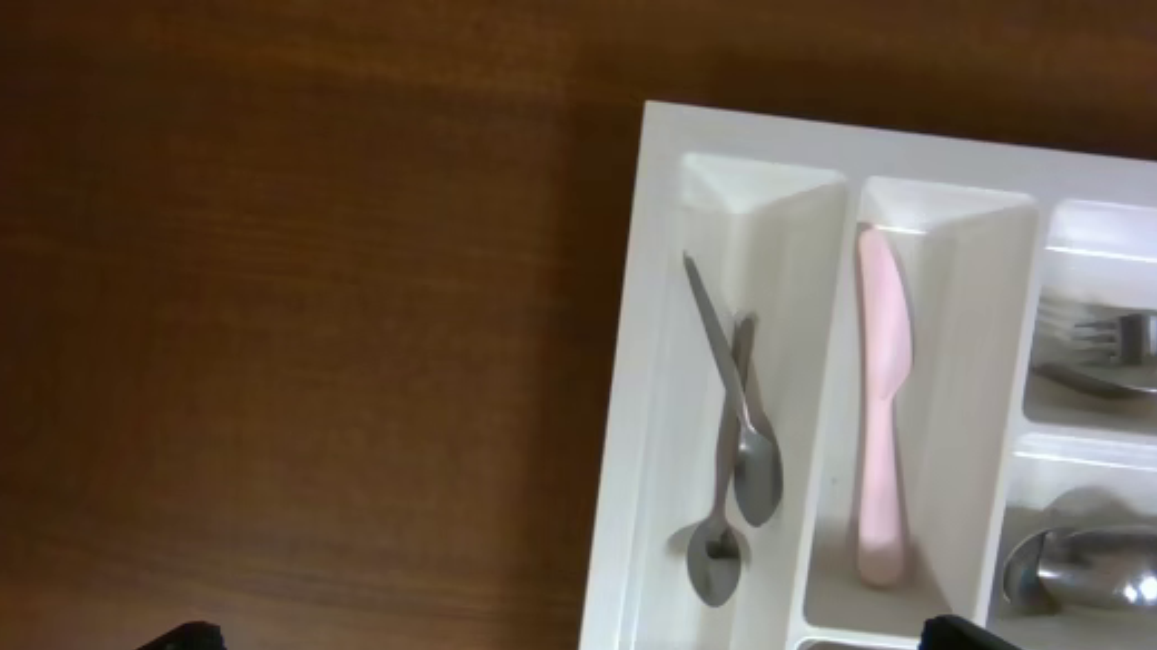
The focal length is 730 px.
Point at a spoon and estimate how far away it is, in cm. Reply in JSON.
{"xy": [1113, 566], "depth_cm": 34.7}
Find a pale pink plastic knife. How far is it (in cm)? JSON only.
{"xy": [884, 301], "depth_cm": 35.1}
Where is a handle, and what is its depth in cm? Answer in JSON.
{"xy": [879, 504], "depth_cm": 35.7}
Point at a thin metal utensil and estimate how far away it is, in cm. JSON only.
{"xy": [713, 553], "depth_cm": 34.8}
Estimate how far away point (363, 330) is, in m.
0.362
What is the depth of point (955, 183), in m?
0.305
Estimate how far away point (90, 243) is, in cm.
36.2
